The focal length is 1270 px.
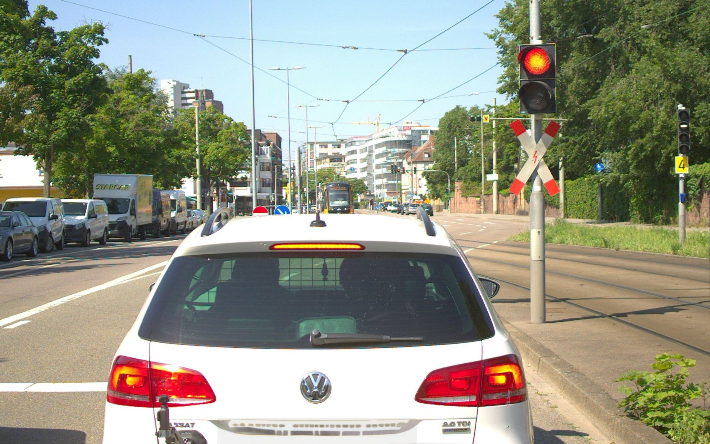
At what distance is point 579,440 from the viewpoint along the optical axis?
8.02 m

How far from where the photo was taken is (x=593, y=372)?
10024mm

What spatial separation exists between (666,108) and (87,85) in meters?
24.6

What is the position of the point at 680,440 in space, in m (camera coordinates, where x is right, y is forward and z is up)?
(1.82, 7.04, -1.23)

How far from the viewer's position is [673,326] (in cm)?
1353

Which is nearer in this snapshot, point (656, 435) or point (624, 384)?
point (656, 435)

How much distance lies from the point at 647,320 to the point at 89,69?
149 feet

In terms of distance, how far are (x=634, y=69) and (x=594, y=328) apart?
43.8 meters

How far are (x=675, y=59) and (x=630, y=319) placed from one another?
129 feet

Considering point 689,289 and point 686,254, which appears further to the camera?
point 686,254

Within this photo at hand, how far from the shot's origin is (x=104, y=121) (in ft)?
181

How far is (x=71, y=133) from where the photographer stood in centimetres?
5362

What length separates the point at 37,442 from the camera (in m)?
7.97

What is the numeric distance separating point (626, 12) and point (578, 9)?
3651 millimetres

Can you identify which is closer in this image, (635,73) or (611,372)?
(611,372)

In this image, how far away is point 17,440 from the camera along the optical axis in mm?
8135

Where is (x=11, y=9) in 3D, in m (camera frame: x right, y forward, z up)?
(-9.03, 33.53, 5.46)

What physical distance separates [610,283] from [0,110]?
31241 mm

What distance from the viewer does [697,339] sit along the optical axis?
40.2 ft

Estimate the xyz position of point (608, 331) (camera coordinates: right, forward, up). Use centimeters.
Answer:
(264, 1310, -117)

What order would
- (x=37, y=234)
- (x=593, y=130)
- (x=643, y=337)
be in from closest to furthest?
1. (x=643, y=337)
2. (x=37, y=234)
3. (x=593, y=130)

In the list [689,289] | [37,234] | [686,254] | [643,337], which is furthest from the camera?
[37,234]

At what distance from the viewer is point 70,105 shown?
180ft
